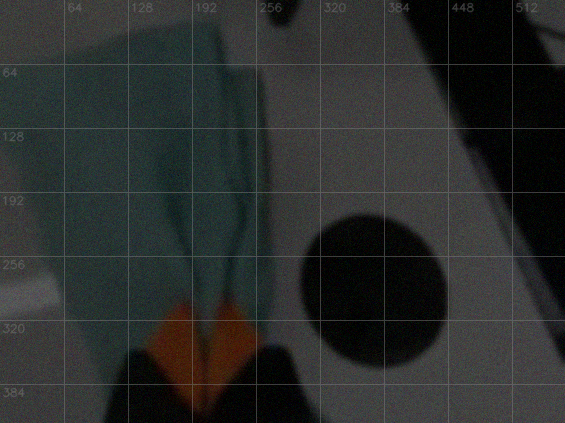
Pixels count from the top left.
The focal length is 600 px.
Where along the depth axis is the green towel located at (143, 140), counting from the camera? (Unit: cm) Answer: 19.8
